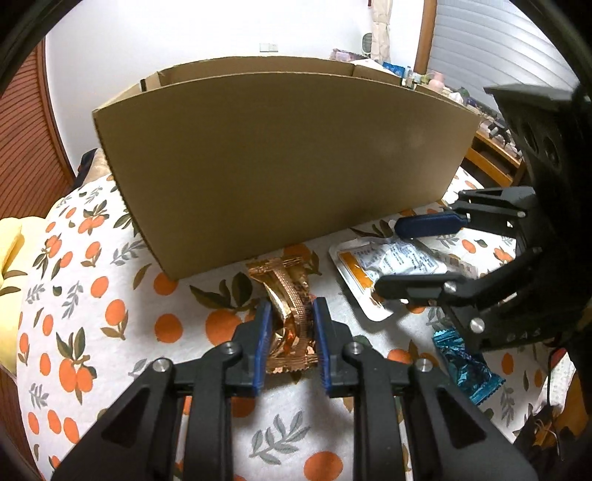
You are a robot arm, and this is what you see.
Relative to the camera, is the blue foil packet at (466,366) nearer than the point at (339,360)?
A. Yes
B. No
B.
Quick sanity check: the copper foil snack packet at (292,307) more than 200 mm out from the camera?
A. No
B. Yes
A.
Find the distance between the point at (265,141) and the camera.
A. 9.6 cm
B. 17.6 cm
A.
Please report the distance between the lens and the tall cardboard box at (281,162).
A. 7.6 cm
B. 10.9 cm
B.
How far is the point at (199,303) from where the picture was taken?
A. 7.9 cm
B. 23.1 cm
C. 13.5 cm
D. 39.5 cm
C.
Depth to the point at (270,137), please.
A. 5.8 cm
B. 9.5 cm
B.
